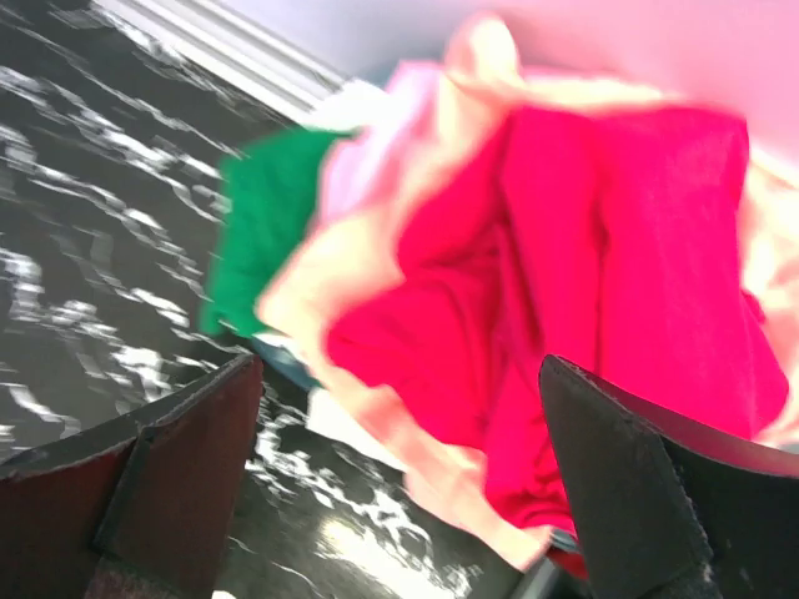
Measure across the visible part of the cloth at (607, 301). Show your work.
Real size ≈ 21.1 cm
Opposite edges: (474, 447), (747, 149)
Size in the image = sqrt((747 - 474)^2 + (447 - 149)^2) = 404 px
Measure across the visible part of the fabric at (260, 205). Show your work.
Real size ≈ 16.0 cm
Opposite edges: (209, 334), (291, 130)
Size in the image = sqrt((291 - 209)^2 + (334 - 130)^2) = 220 px
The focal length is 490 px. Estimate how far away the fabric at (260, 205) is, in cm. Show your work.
Depth = focal length * real size / size in the image = 490 * 16.0 / 220 = 35.6 cm
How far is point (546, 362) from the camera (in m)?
0.148
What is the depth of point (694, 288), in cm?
21.9
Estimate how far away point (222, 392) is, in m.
0.120
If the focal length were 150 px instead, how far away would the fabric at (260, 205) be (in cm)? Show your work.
Depth = focal length * real size / size in the image = 150 * 16.0 / 220 = 10.9 cm
